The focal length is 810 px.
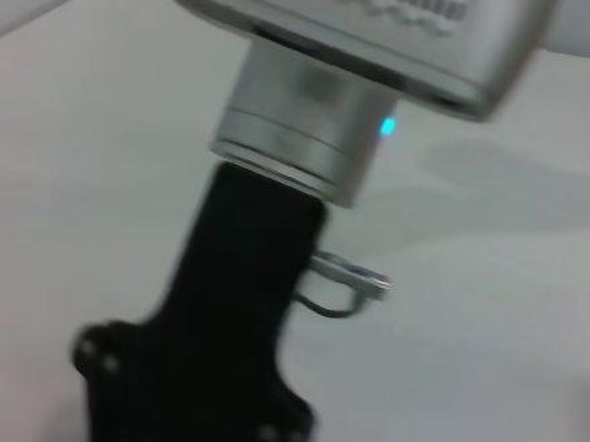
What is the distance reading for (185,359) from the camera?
0.872ft

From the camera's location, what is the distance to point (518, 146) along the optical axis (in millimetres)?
648

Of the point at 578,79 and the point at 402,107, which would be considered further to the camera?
the point at 578,79

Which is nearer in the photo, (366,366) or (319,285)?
(366,366)

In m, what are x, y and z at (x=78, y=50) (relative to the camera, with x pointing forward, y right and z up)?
(0.721, -0.191, 0.151)

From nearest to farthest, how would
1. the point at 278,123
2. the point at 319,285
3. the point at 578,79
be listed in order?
1. the point at 278,123
2. the point at 319,285
3. the point at 578,79

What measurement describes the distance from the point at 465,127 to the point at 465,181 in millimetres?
91

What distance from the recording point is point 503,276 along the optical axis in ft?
1.61

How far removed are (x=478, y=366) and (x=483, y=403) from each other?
0.088 ft

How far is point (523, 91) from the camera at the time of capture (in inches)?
29.33

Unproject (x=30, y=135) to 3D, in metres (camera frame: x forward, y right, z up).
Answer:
(0.578, -0.187, 0.060)

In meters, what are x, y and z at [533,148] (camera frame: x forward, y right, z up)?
(0.649, 0.187, 0.058)

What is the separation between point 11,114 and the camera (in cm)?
60.4

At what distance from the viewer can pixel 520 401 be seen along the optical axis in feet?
1.32

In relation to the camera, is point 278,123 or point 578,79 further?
point 578,79

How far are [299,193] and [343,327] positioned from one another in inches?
7.54

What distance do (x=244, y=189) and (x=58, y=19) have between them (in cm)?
59.4

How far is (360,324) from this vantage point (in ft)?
1.43

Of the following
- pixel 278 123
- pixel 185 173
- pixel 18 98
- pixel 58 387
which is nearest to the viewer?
pixel 278 123

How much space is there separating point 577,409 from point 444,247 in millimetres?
141

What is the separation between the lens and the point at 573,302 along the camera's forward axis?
1.564 feet

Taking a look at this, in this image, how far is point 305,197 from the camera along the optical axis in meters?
0.26

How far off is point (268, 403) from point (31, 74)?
0.48m
